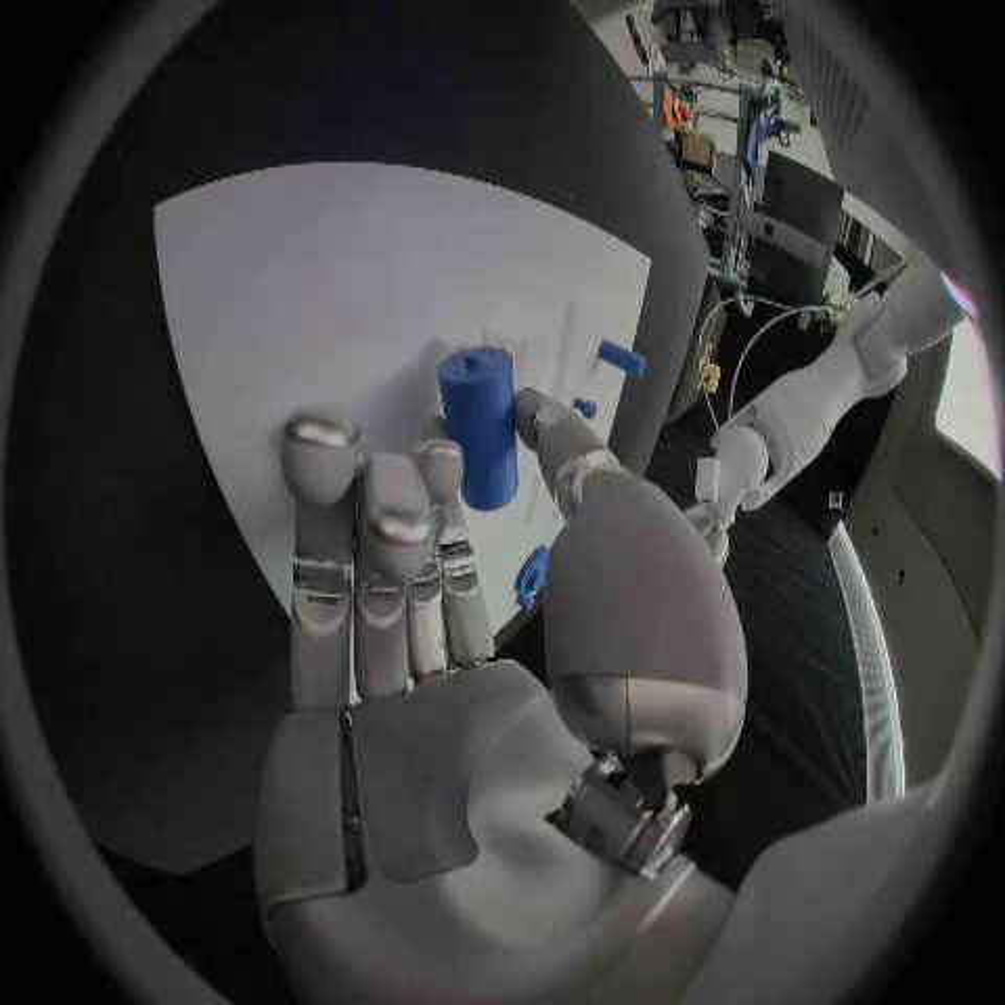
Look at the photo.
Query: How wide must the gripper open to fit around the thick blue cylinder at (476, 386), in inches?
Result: approx. 1 in
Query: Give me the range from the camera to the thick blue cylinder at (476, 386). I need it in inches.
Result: approx. 4 in
